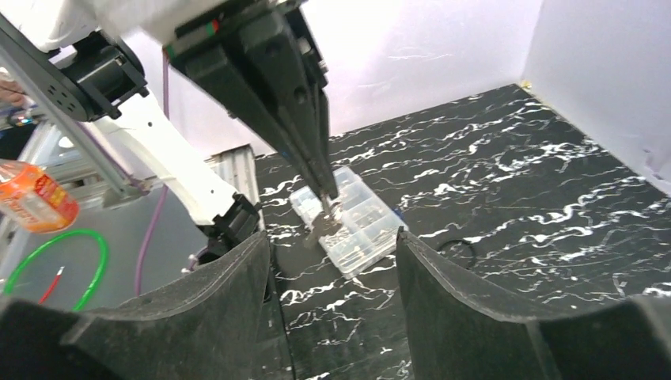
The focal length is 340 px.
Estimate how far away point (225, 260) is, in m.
0.11
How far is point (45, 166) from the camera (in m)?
0.86
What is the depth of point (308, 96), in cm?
19.5
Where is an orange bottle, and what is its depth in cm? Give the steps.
Position in the image: (38, 203)
Edge pixels: (17, 221), (46, 175)
Size in the image = √((46 - 17)² + (221 - 175)²) = 54 px
Real size ≈ 10.9 cm
Depth = focal length × real size / size in the image = 340 × 10.9 / 54 = 68.6 cm
